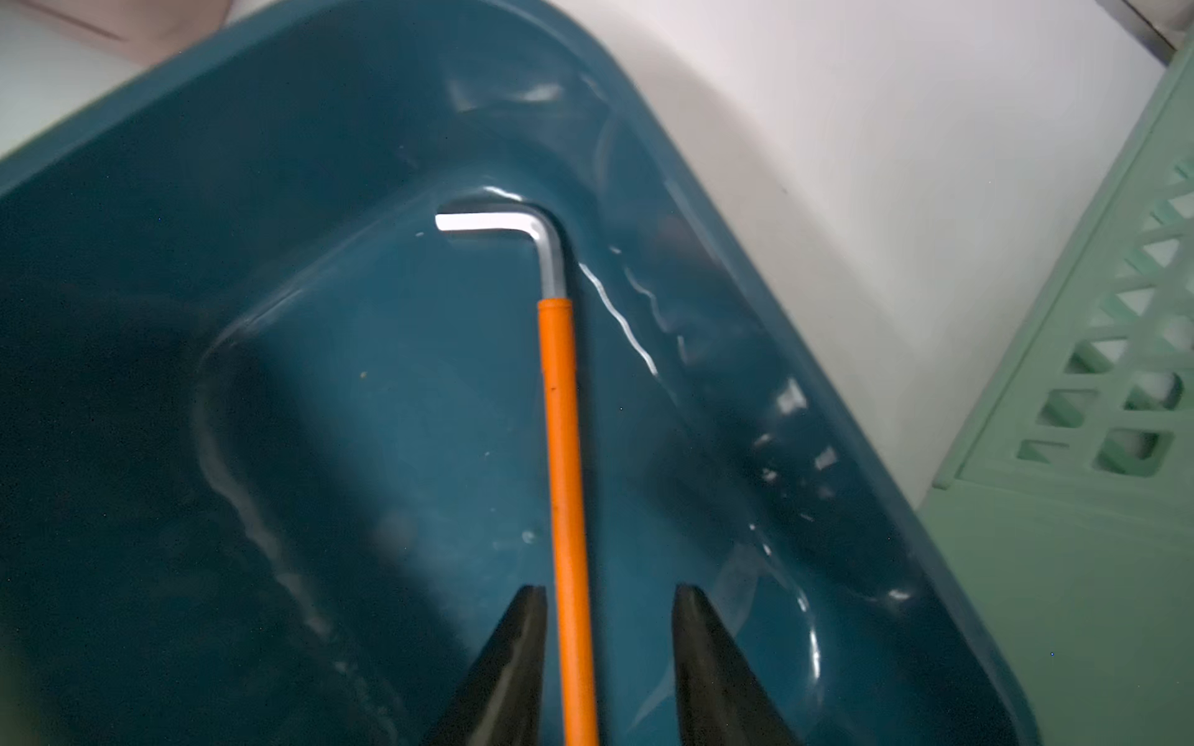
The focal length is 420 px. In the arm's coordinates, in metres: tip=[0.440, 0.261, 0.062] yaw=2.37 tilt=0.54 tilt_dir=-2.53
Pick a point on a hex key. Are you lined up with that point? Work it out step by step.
Hex key: at (562, 451)
Spot straight below the gripper: (586, 545)
Gap right in the picture ≈ -0.008 m
Gap up in the picture ≈ 0.028 m
Picture right, in the arm's axes = (cos(yaw), sin(yaw)) = (cos(2.37), sin(2.37)) = (-0.717, 0.697)
Picture up, in the arm's axes = (-sin(yaw), cos(yaw)) = (-0.697, -0.717)
Move = gap right × picture right + gap up × picture up = -0.008 × (-0.717, 0.697) + 0.028 × (-0.697, -0.717) = (-0.014, -0.026) m
Goal = tip + move = (0.440, 0.261) + (-0.014, -0.026) = (0.426, 0.235) m
Length of the move = √((-0.014)² + (-0.026)²) = 0.030 m
Lined up (within 0.02 m)? 0.030 ≥ 0.02, so no
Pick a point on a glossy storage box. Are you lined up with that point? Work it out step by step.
Glossy storage box: at (387, 419)
Spot straight below the gripper: (586, 545)
Gap right in the picture ≈ -0.067 m
Gap up in the picture ≈ 0.038 m
Picture right, in the arm's axes = (cos(yaw), sin(yaw)) = (cos(2.37), sin(2.37)) = (-0.717, 0.697)
Picture up, in the arm's axes = (-sin(yaw), cos(yaw)) = (-0.697, -0.717)
Move = gap right × picture right + gap up × picture up = -0.067 × (-0.717, 0.697) + 0.038 × (-0.697, -0.717) = (0.022, -0.074) m
Goal = tip + move = (0.440, 0.261) + (0.022, -0.074) = (0.462, 0.187) m
Length of the move = √(0.022² + (-0.074)²) = 0.077 m
Lined up (within 0.02 m)? 0.077 ≥ 0.02, so no
